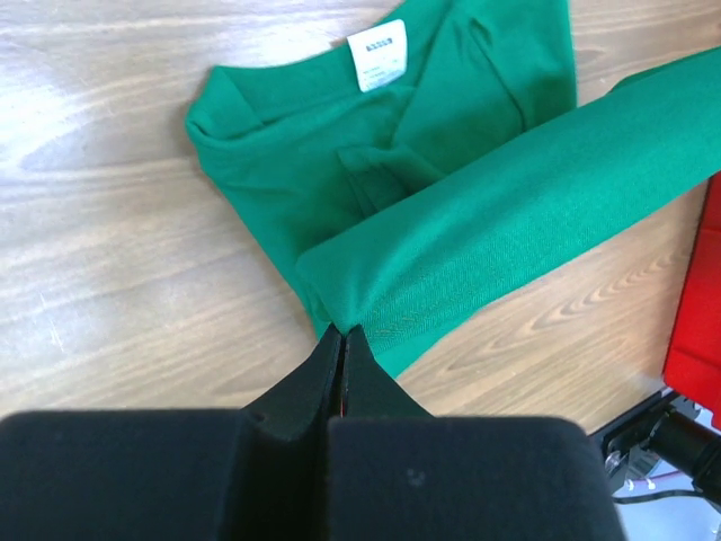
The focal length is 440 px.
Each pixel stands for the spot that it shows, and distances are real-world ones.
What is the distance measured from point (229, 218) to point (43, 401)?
13.1 cm

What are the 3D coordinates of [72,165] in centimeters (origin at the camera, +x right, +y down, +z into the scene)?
(-12.8, -4.9, 19.2)

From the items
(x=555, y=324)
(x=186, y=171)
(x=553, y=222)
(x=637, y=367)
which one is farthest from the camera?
(x=637, y=367)

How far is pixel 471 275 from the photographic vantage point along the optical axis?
0.501ft

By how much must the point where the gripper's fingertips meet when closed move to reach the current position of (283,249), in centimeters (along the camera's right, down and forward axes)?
(-3.7, -3.3, 8.7)

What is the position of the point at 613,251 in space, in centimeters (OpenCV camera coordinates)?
(23.0, -2.2, 40.3)

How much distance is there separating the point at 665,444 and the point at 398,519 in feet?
2.120

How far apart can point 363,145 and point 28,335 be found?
0.191 metres

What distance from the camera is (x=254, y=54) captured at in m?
0.211

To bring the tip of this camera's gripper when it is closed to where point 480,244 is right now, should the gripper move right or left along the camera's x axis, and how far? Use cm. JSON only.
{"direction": "right", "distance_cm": 4.6}

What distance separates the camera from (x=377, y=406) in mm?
79

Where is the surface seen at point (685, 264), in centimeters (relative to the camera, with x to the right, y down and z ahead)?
(34.8, -1.3, 47.2)

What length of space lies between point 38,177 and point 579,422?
1.696ft

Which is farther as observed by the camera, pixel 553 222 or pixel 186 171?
pixel 186 171

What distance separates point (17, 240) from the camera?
192 mm

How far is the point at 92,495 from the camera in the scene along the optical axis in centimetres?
3.0

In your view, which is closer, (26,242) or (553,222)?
(553,222)

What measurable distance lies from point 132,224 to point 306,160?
0.092 metres

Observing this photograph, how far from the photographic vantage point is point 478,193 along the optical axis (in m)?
0.153

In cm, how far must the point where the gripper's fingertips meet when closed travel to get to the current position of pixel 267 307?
12.1

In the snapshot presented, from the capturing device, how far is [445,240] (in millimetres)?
149

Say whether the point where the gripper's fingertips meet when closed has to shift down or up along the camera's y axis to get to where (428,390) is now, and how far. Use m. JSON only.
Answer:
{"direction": "down", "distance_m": 0.072}

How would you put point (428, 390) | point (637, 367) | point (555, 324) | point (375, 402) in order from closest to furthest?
point (375, 402), point (428, 390), point (555, 324), point (637, 367)

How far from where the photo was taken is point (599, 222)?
0.167 metres

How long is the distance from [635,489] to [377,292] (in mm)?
640

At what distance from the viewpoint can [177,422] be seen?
3.3cm

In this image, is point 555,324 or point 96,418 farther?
point 555,324
